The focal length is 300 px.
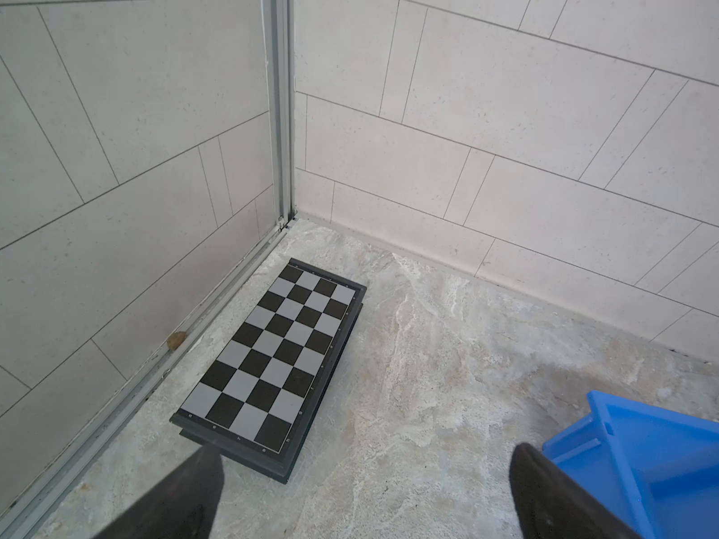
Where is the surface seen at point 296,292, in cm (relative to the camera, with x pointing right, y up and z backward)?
(-8.3, -3.0, -40.5)

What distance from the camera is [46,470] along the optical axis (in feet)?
1.00

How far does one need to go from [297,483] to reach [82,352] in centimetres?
25.3

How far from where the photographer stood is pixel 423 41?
38.8cm

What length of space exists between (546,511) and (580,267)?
0.52m

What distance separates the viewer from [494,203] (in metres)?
0.47

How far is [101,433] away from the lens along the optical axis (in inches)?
13.06

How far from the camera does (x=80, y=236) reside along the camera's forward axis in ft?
0.94

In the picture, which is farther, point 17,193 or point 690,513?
point 690,513

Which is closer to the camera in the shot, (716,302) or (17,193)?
(17,193)

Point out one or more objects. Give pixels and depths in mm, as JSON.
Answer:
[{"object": "folded chessboard", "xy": [275, 355], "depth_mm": 342}]

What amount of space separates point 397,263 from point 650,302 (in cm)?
41.5

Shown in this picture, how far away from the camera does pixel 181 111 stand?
13.59 inches

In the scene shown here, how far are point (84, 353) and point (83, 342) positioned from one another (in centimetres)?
1.3

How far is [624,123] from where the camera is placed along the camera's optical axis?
361mm

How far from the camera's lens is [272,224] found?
1.953 feet

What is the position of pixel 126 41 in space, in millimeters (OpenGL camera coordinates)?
(-201, 185, -274)

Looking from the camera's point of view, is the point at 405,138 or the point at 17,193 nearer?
the point at 17,193
